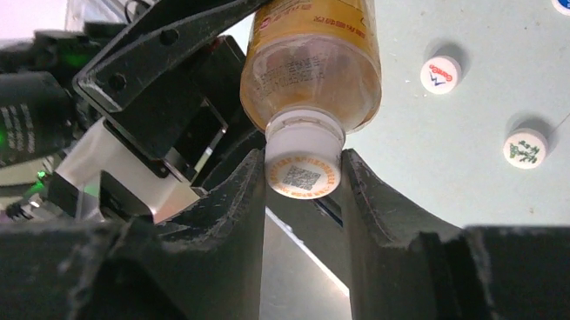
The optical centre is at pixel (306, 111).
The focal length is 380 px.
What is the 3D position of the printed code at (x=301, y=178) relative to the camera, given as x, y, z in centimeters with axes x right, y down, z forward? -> (-0.2, 2.5, 13.9)
